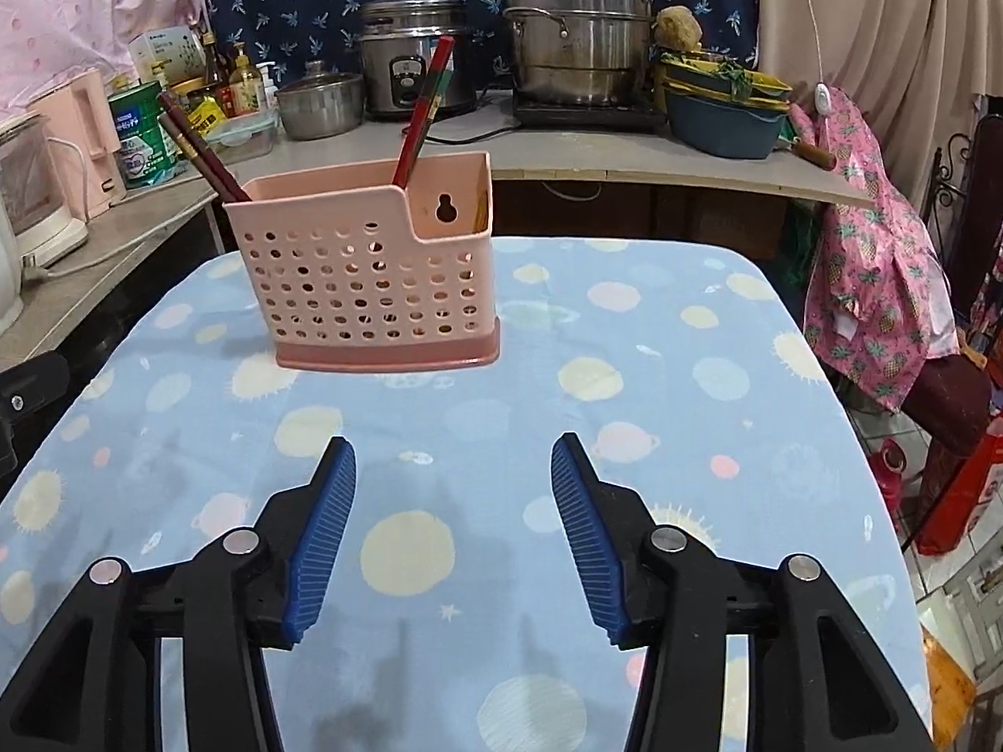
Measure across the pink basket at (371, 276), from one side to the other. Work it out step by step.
Physical size ~ 15.8 cm
Edge pixels: (354, 163), (373, 370)
Size in pixels = sqrt((373 - 354)**2 + (370 - 163)**2) = 208 px
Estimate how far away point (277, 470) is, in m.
0.292
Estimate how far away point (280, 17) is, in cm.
101.4
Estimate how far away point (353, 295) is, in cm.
33.0
